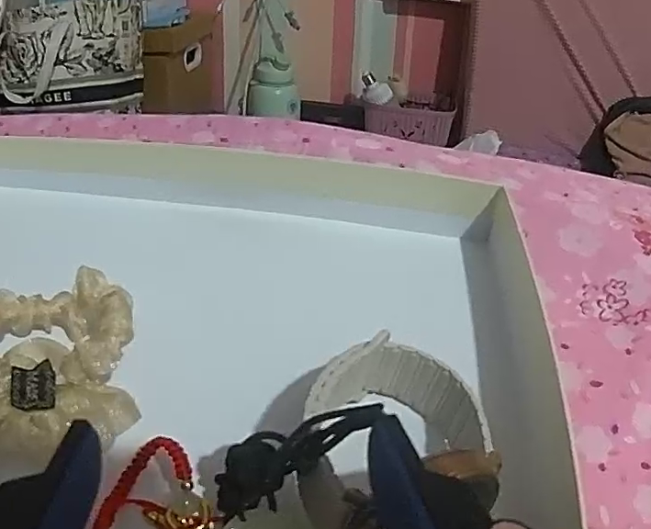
Prompt: Please tell me whether the spot at (610, 147) or the spot at (244, 339) is farther from the camera.
Response: the spot at (610, 147)

Prompt: Let me know the depth of the spot at (444, 345). No need to be exact.
Response: 9 inches

Prompt: Guess how far the spot at (371, 114) is from the lens. No need to be exact.
Response: 46 inches

Prompt: Let me know the depth of the spot at (631, 208). No need to be exact.
Response: 13 inches

Prompt: Please verify whether the lens is less than 4 inches from the spot at (184, 494).
Response: no

Prompt: Say the depth of the spot at (394, 371). No need to be exact.
Response: 7 inches

